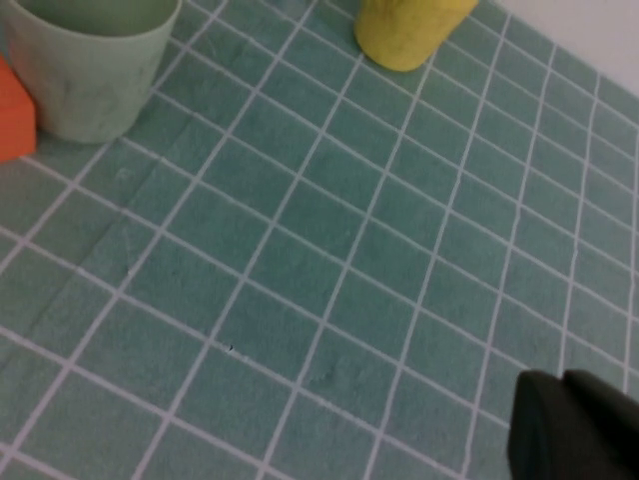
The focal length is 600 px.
### Could you tell me how far apart the green cup near column 91, row 60 and the point at column 531, row 238 really are in cm?
31.1 centimeters

### what depth is the green cup near column 91, row 60 at
Measure in cm.
25.5 centimeters

### Out of the point at column 177, row 318 and the point at column 430, row 94, which one is the farther away?
the point at column 430, row 94

### Say the depth of the point at column 531, row 238. Measure in cm.
42.9 centimeters

### Checking: how far is the point at column 608, row 264 from my camera right now in cm?
44.8 centimeters

### If you measured straight from the point at column 202, row 352 to the point at column 543, row 60 with a ruler, what would you get in cm?
42.4 centimeters

